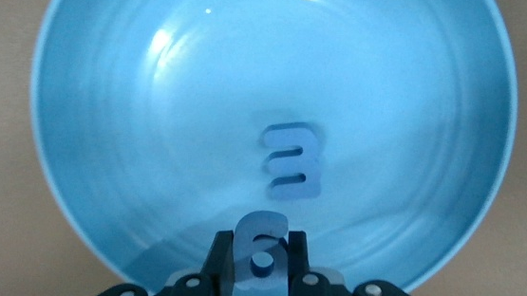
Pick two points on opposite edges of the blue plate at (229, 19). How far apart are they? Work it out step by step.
Real span ~ 19.0 cm
Edge pixels: (31, 89), (516, 87)
Span in pixels = sqrt((516 - 31)**2 + (89 - 87)**2) = 485 px
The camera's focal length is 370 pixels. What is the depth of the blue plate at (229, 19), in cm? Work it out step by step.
Distance = focal length * real span / span in pixels = 370 * 19.0 / 485 = 14.5 cm
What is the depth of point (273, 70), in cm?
16.3
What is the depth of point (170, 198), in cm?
17.9
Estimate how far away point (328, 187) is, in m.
0.179
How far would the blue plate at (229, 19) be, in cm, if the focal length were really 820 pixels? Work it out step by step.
Distance = focal length * real span / span in pixels = 820 * 19.0 / 485 = 32.1 cm
